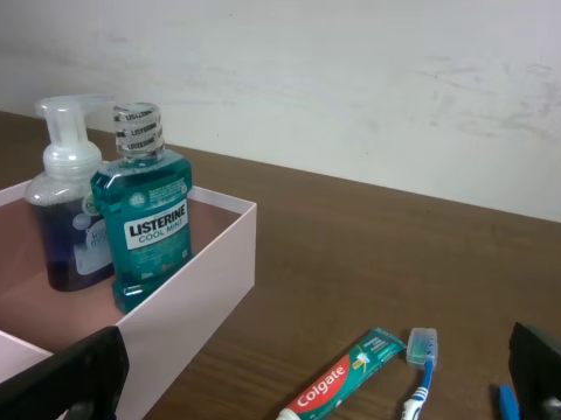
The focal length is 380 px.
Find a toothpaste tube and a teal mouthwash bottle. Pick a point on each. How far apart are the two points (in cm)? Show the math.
Toothpaste tube: pixel (380, 344), depth ≈ 31.1 cm
Teal mouthwash bottle: pixel (142, 186), depth ≈ 27.6 cm
Gap in the image plane ≈ 22.2 cm
Depth gap = 31.1 − 27.6 = 3.5 cm
Straight-line distance = √(gap in the image plane² + depth gap²) = √(22.2² + 3.5²) = 22.5 cm
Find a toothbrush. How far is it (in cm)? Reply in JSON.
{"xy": [422, 349], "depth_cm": 31.0}
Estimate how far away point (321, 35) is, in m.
0.555
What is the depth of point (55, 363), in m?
0.073
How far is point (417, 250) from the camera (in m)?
0.470
